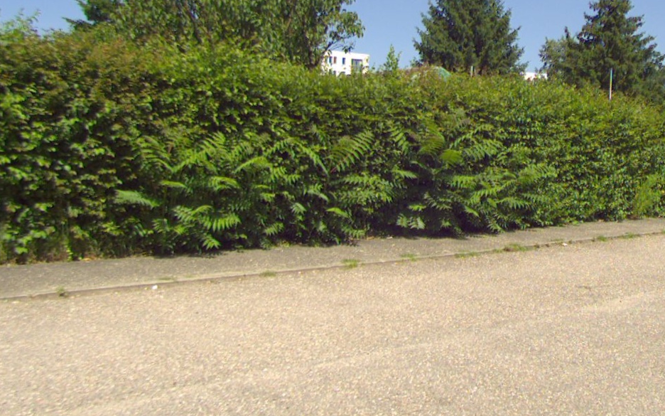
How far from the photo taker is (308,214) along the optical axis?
370 inches

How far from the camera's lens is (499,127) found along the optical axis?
11.3m

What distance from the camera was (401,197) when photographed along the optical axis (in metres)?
10.4

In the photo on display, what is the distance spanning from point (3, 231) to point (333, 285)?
340 centimetres

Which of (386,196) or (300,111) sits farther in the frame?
(386,196)

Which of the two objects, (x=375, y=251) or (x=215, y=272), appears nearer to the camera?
(x=215, y=272)

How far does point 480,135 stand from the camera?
10973 mm

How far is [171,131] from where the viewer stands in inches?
323

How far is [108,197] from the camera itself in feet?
26.3

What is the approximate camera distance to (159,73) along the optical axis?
8.42 metres

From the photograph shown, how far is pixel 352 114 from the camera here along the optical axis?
9872 mm

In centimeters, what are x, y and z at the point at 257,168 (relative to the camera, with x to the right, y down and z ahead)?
(-89, -46, 877)

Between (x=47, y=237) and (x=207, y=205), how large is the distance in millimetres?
1617

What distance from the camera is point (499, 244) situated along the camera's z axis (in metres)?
9.66

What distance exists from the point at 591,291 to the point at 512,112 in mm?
4732

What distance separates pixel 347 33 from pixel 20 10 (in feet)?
15.7

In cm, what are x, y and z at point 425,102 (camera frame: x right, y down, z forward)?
(143, -155, 1061)

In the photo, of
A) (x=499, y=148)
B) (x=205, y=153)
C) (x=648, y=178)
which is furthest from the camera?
(x=648, y=178)

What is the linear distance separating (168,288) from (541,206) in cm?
727

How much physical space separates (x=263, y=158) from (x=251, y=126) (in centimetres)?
41

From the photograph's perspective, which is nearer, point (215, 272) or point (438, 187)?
point (215, 272)

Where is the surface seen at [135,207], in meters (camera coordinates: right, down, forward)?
(-2.21, -0.02, 8.33)

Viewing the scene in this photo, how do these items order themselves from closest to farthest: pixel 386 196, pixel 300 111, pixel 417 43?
pixel 300 111 → pixel 386 196 → pixel 417 43
